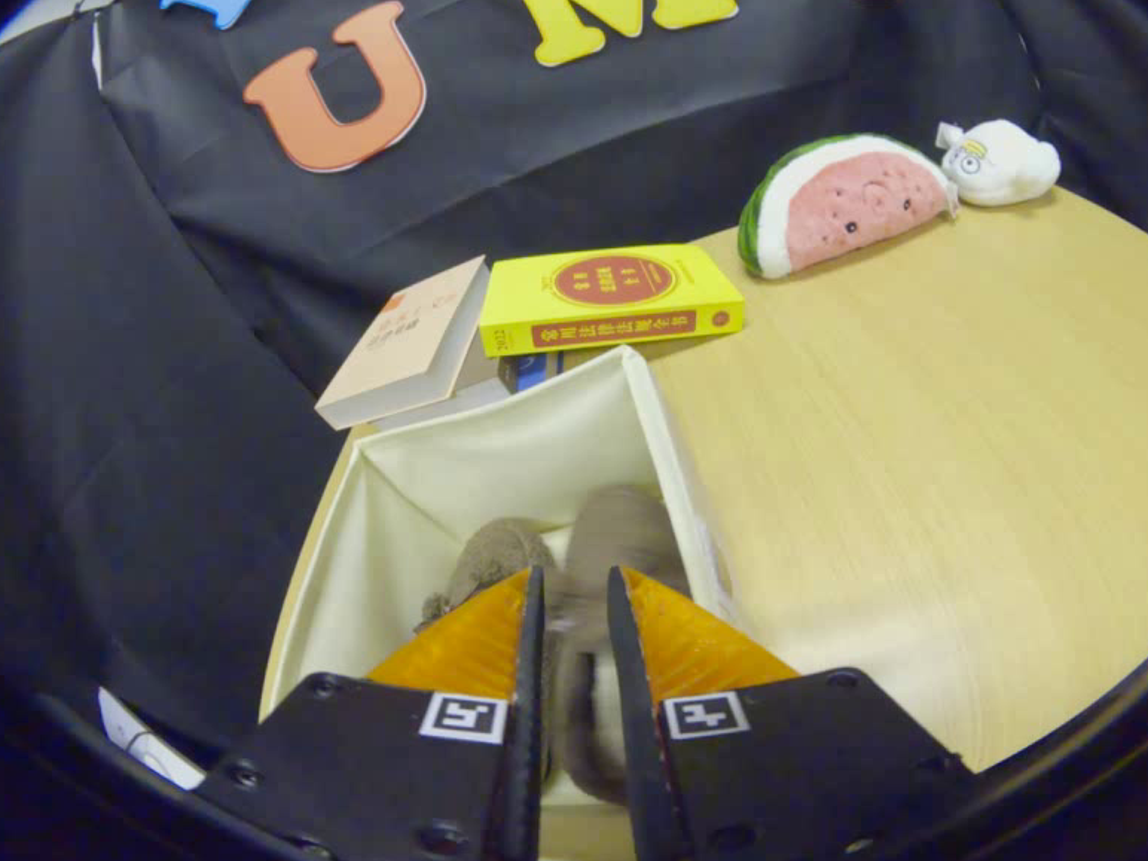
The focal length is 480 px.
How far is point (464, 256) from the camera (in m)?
0.806
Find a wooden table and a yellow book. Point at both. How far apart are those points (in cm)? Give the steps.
Wooden table: pixel (962, 445), depth ~ 26.7 cm
Yellow book: pixel (608, 298), depth ~ 48.8 cm
Difference across the image ~ 29.4 cm
Depth difference = 48.8 - 26.7 = 22.1 cm
Distance = sqrt(difference across the image**2 + depth difference**2) = sqrt(29.4**2 + 22.1**2) = 36.8 cm
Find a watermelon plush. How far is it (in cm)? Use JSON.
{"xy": [848, 202], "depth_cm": 45.6}
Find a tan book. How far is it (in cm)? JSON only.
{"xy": [405, 342], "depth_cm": 52.2}
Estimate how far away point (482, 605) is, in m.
0.114
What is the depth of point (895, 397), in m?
0.335
